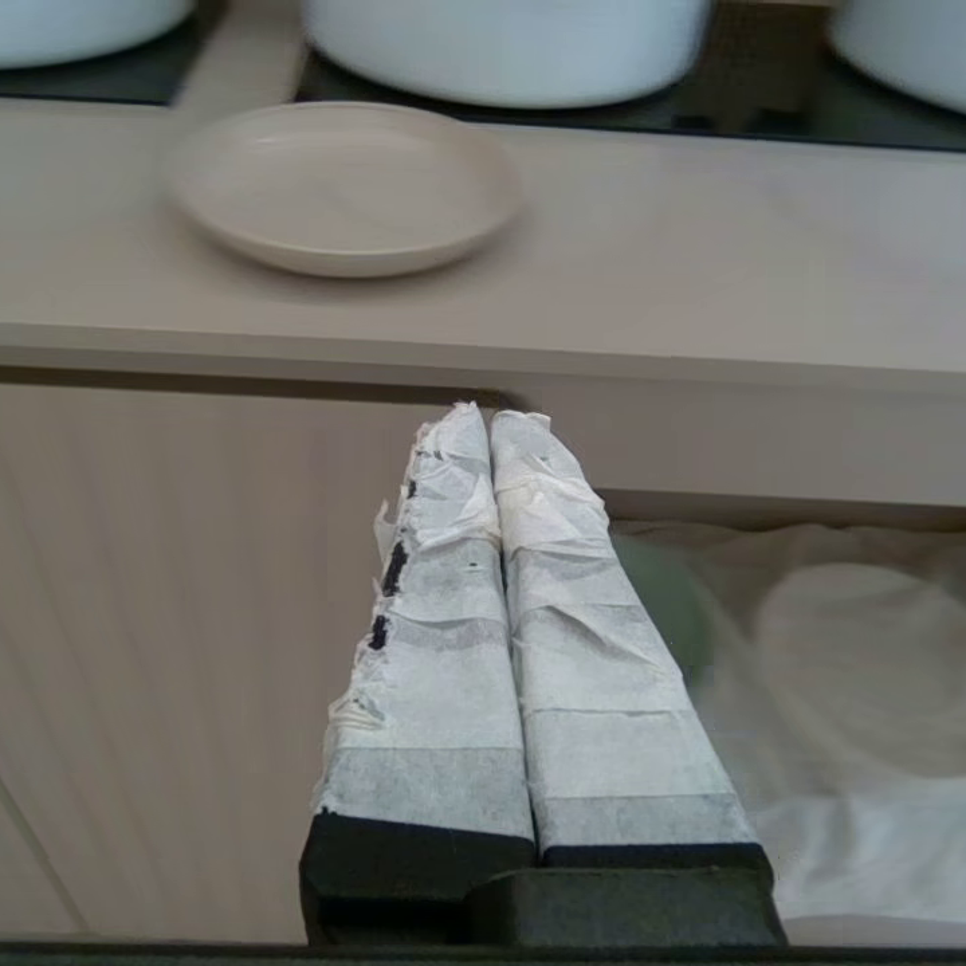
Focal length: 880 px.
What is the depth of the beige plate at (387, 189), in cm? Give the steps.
True size ≈ 19.5 cm
Endpoints: (172, 189), (519, 189)
Size in the image = 519 - 172 = 347 px
Distance = focal length · true size / size in the image = 880 · 19.5 / 347 = 49.5 cm
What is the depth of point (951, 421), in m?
0.46
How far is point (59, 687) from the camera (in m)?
0.64
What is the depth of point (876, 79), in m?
0.71
